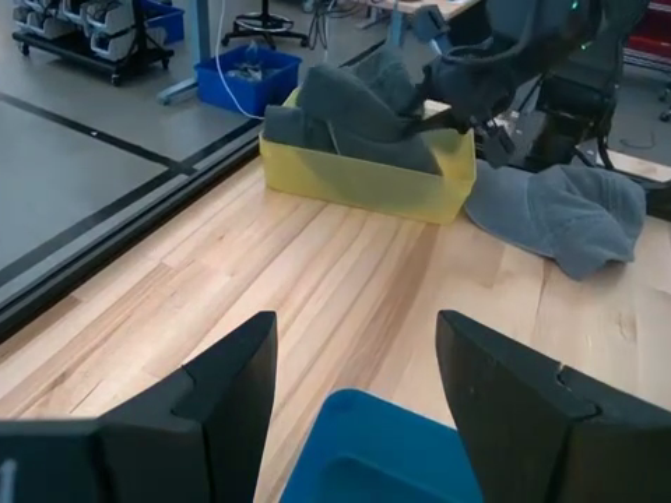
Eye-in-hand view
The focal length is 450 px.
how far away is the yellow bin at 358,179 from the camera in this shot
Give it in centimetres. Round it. 54 centimetres or so.
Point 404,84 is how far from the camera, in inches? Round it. Around 20 inches.
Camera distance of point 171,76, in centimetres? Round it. It's roughly 314 centimetres from the lens.
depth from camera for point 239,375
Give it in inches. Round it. Depth: 3 inches.
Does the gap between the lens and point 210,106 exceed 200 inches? nope
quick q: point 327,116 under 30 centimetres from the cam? nope
